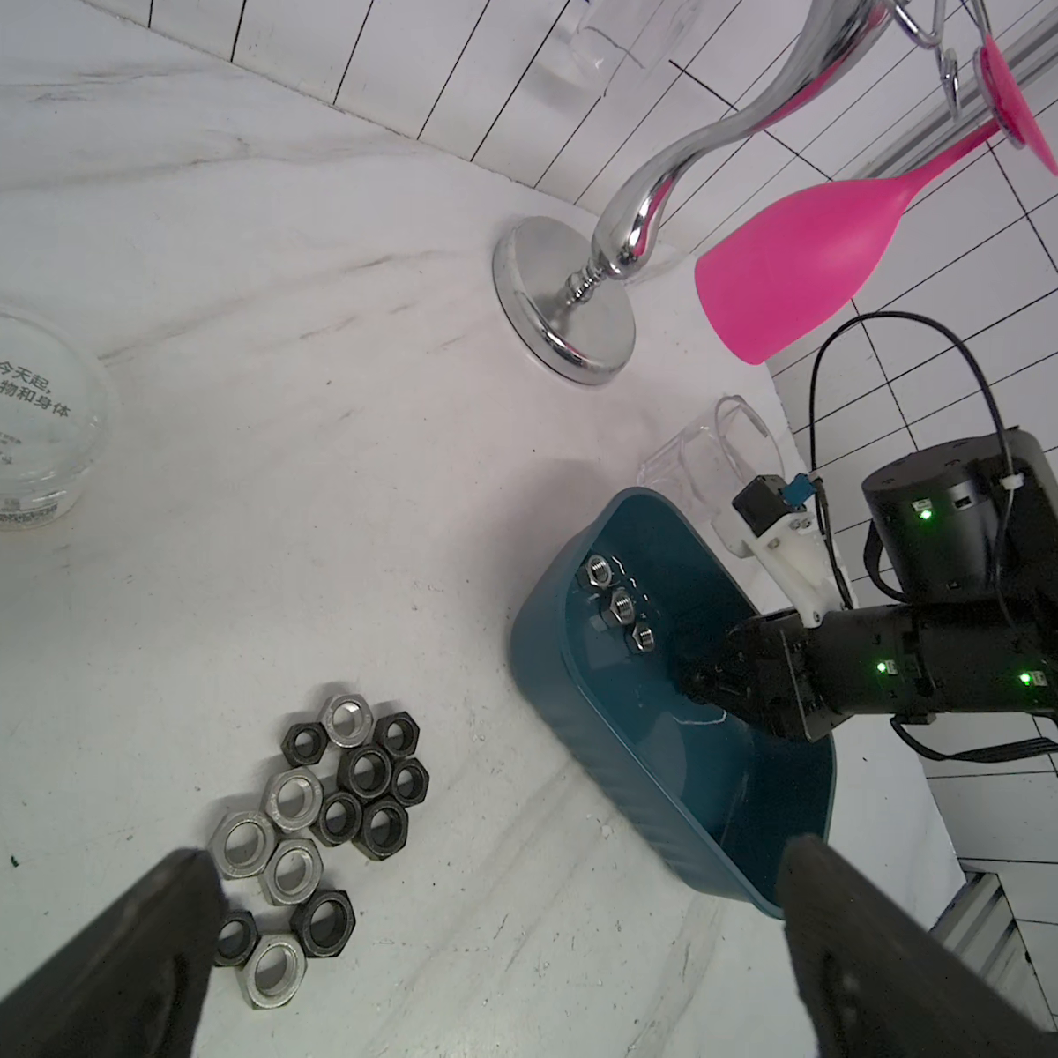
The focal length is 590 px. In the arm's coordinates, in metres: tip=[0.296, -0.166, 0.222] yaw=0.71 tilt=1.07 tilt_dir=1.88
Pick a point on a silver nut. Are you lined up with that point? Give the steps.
Silver nut: at (291, 879)
Where the gripper would land if it went straight down: (195, 861)
Error right in the image ≈ 0.042 m
Error up in the image ≈ -0.007 m
Image right, in the arm's axes = (cos(yaw), sin(yaw)) = (cos(0.71), sin(0.71)) = (0.758, 0.652)
Image up, in the arm's axes = (-sin(yaw), cos(yaw)) = (-0.652, 0.758)
Move = error right · image right + error up · image up = 0.042 · (0.758, 0.652) + (-0.007) · (-0.652, 0.758) = (0.036, 0.022) m
New position = tip + move = (0.296, -0.166) + (0.036, 0.022) = (0.332, -0.144) m
Length of the move = √(0.036² + 0.022²) = 0.042 m
Lined up (within 0.02 m)? 0.042 ≥ 0.02, so no
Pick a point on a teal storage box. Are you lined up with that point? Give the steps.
Teal storage box: at (714, 787)
Where the gripper would land if it went straight down: (195, 861)
Error right in the image ≈ 0.335 m
Error up in the image ≈ 0.040 m
Image right, in the arm's axes = (cos(yaw), sin(yaw)) = (cos(0.71), sin(0.71)) = (0.758, 0.652)
Image up, in the arm's axes = (-sin(yaw), cos(yaw)) = (-0.652, 0.758)
Move = error right · image right + error up · image up = 0.335 · (0.758, 0.652) + 0.040 · (-0.652, 0.758) = (0.228, 0.249) m
New position = tip + move = (0.296, -0.166) + (0.228, 0.249) = (0.524, 0.083) m
Length of the move = √(0.228² + 0.249²) = 0.338 m
Lined up (within 0.02 m)? 0.338 ≥ 0.02, so no
